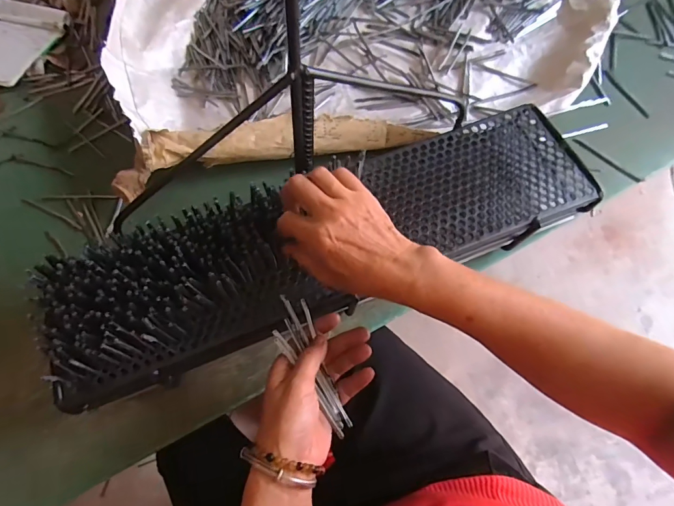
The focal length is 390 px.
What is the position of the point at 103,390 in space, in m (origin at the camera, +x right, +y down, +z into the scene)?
(-0.233, 0.136, 0.361)

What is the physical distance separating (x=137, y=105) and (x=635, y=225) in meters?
1.452

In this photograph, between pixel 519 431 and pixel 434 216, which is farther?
pixel 519 431

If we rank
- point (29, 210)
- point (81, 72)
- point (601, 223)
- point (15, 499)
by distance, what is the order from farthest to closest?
point (601, 223), point (81, 72), point (29, 210), point (15, 499)

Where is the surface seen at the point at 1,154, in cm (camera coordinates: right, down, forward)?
(-49.7, -14.5, 52.2)

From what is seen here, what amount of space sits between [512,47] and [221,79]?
463mm

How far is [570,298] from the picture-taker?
1.118 metres

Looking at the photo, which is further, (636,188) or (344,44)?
(636,188)

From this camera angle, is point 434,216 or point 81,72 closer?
point 434,216

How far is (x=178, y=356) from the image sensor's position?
1.203ft

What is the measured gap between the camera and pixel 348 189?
0.322m

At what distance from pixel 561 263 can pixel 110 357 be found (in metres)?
1.239

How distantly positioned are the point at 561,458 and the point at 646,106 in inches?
31.54

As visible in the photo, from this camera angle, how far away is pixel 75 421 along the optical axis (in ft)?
1.328

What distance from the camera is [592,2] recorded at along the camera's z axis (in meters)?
0.657

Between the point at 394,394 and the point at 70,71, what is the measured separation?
2.275 ft

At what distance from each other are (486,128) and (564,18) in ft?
1.087

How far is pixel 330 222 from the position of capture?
303 millimetres

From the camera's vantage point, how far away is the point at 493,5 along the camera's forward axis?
679 mm

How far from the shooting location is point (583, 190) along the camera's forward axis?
18.26 inches

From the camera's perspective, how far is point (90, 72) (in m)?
0.597

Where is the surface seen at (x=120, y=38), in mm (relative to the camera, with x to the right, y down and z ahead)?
(-331, -326, 557)

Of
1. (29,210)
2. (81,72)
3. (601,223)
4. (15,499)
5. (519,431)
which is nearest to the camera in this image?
(15,499)
